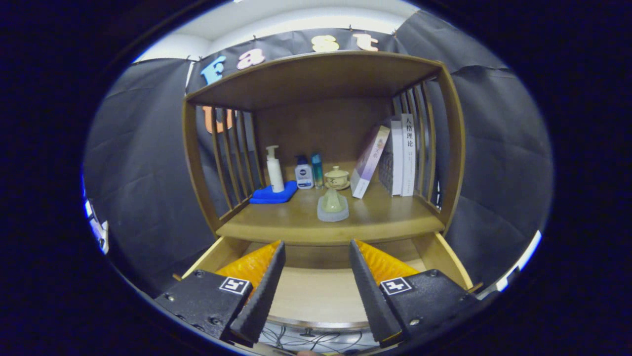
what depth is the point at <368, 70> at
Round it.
25 cm
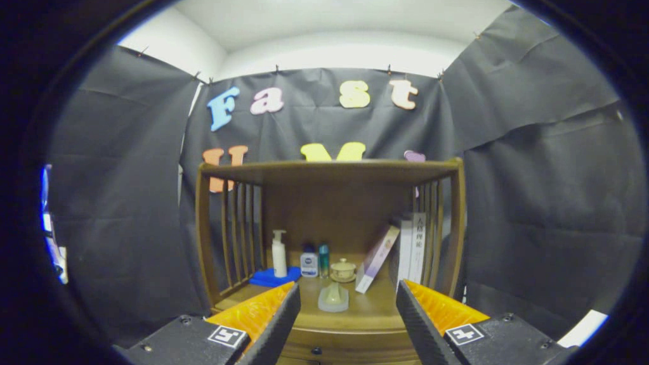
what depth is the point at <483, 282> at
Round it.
63 cm
